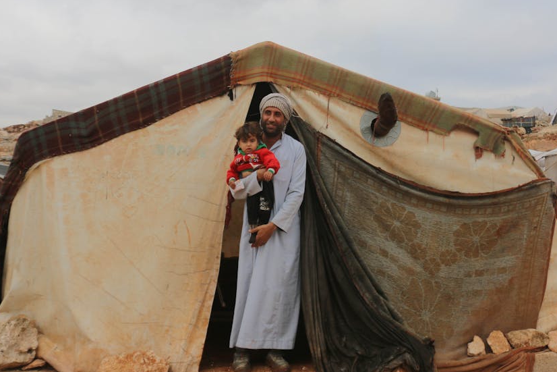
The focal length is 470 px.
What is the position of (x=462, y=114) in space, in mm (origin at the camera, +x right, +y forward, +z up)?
(1385, 3464, 537)

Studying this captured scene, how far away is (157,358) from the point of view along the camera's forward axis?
3.11 m

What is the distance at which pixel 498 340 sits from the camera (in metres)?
3.33

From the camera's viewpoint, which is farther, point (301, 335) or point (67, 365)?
point (301, 335)

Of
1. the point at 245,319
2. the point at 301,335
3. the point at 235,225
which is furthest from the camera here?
the point at 235,225

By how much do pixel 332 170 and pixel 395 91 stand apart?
77 centimetres

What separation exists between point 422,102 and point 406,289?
1362 mm

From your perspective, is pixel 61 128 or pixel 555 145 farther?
pixel 555 145

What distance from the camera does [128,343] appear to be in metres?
3.21

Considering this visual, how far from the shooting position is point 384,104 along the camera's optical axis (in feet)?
10.2

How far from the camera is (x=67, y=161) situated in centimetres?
342

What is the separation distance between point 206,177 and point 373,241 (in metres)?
1.26

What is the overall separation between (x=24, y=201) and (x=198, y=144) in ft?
4.40

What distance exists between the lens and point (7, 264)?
140 inches

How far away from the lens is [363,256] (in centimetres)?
329

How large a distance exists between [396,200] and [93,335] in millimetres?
2256

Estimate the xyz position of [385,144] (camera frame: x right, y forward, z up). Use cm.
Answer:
(79, 342, 30)

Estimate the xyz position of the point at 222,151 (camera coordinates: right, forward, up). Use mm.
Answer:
(-392, 3340, 245)

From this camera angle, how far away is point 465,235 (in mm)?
3379

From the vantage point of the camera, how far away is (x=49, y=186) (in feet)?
11.2

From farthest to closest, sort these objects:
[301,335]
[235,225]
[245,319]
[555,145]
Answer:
[555,145] > [235,225] > [301,335] > [245,319]

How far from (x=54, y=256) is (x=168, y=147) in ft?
3.55

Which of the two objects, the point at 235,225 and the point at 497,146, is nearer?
the point at 497,146
